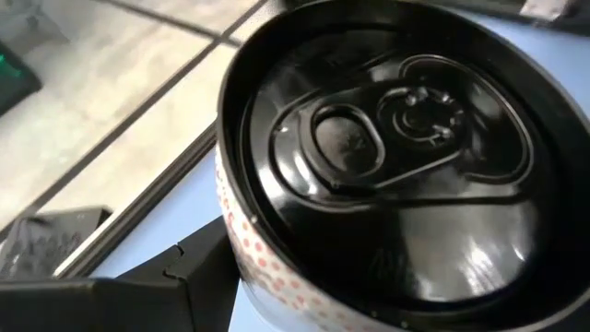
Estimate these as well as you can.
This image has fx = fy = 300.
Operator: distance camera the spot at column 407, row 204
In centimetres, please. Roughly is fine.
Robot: About 6cm
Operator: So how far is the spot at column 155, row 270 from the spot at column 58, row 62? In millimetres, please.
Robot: About 2956mm
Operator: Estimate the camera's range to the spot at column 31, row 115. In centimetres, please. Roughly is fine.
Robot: About 197cm
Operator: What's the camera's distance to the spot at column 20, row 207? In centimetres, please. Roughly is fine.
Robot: About 155cm
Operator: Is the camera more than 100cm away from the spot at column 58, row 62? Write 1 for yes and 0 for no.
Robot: 1
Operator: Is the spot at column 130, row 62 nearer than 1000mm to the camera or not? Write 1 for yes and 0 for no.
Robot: 0
